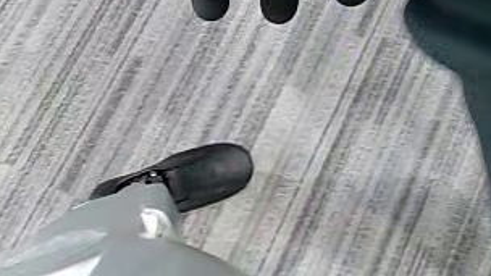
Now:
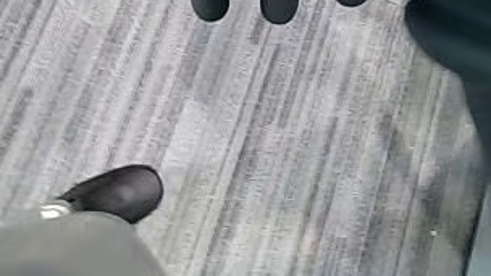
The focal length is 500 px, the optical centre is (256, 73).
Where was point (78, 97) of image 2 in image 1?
[182, 71]
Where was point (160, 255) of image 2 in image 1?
[242, 235]
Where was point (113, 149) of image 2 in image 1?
[209, 125]
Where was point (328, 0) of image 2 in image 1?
out of view
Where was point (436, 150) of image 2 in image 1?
out of view
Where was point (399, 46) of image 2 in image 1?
out of view
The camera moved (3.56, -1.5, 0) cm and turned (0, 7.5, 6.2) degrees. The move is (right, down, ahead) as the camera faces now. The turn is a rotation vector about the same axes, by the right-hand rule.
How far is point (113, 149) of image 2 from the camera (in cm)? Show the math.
In image 1: (209, 125)
Lens distortion: small
With the camera's turn undone = (209, 125) rotated by (0, -7.5, -6.2) degrees = (148, 135)
Shift in x = 148 - 113 = 35 px
Pixels from centre = 148 - 256 = -108 px
Depth = (focal length * move right - pixels from centre * move ahead) / shift = (500 * 3.56 - (-108) * 0) / 35 = (1780 - 0) / 35 = 1780 / 35 = 50.9 cm
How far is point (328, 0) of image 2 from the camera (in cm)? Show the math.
In image 1: out of view, so can't triangulate
Estimated depth ≈ 59.8 cm
